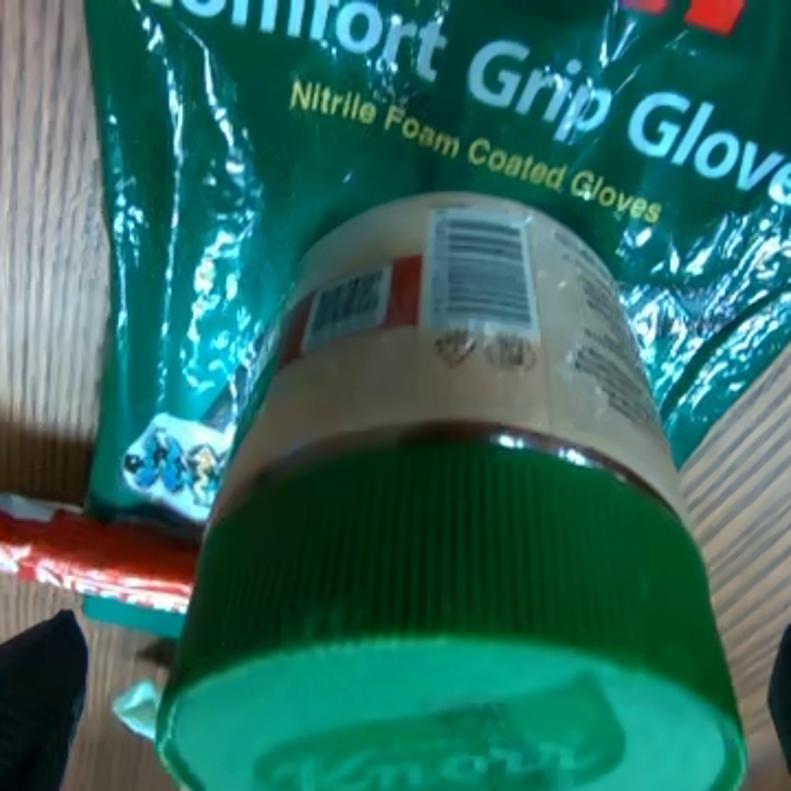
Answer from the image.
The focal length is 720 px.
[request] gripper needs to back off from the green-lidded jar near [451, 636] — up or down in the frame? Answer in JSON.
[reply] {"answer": "down"}
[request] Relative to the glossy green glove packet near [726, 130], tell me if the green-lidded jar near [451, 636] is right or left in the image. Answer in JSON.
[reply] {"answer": "left"}
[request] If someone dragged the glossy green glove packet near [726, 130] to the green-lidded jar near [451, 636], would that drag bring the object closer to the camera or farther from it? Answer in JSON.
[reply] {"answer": "closer"}
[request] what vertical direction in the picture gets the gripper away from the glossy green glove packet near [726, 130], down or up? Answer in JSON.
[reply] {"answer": "down"}
